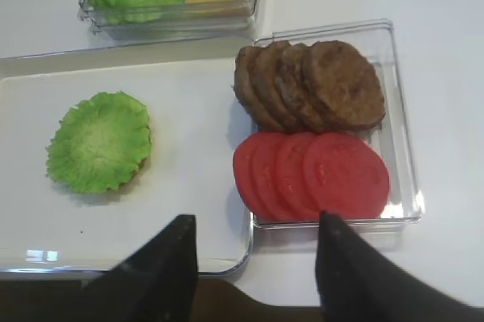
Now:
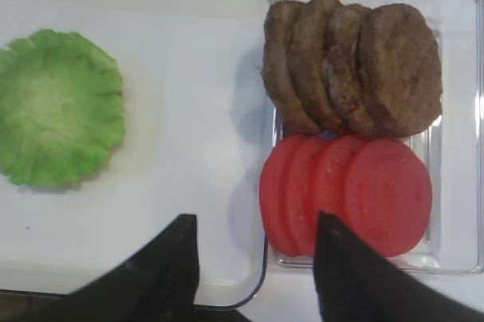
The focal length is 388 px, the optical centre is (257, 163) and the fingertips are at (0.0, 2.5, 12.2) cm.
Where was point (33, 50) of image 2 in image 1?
[92, 107]
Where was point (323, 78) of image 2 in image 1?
[276, 87]
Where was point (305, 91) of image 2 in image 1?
[264, 96]
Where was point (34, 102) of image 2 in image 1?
[91, 139]
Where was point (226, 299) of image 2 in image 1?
[222, 267]
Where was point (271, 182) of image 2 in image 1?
[242, 164]
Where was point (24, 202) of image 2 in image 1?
[80, 213]
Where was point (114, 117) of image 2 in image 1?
[143, 143]
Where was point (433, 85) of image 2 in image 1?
[374, 94]
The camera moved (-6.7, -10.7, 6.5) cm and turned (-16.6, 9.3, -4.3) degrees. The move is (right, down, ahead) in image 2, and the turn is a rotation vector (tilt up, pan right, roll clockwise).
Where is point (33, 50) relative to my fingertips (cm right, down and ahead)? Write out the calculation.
In image 1: (92, 107)
Lens distortion: small
Without the rotation = (92, 107) rotated by (16.6, -9.3, 4.3) degrees = (-1, -46)
Shift in y = -46 - 50 = -96 px
Pixels from centre = -46 - 163 = -209 px
Depth = (focal length · move down - pixels from centre · move ahead) / shift = (388 · (-10.7) - (-209) · 6.5) / (-96) = (-4151.6 - (-1358.5)) / (-96) = -2793.1 / (-96) = 29.1 cm
Right of the camera ≈ -16.6 cm
Down from the camera ≈ -8.4 cm
From the fingertips = (right, down, depth) - fingertips = (-16.6, -8.4, 29.1) - (0.0, 2.5, 12.2) = (-16.6, -10.9, 16.9) cm
If I closed now, would that point be between the fingertips? no
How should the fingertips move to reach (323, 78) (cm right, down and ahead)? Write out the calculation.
In image 1: (276, 87)
Lens distortion: small
Without the rotation = (276, 87) rotated by (16.6, -9.3, 4.3) degrees = (222, -42)
Shift in y = -42 - 78 = -120 px
Pixels from centre = -42 - 163 = -205 px
Depth = (focal length · move down - pixels from centre · move ahead) / shift = (388 · (-10.7) - (-205) · 6.5) / (-120) = (-4151.6 - (-1332.5)) / (-120) = -2819.1 / (-120) = 23.5 cm
Right of the camera = (x - centre x) · depth / focal length = (323 - 257) · 23.5 / 388 = 4.0 cm
Down from the camera = (y - centre y) · depth / focal length = (78 - 163) · 23.5 / 388 = -5.1 cm
From the fingertips = (right, down, depth) - fingertips = (4.0, -5.1, 23.5) - (0.0, 2.5, 12.2) = (4.0, -7.6, 11.3) cm
If I closed now, would that point be between the fingertips? no
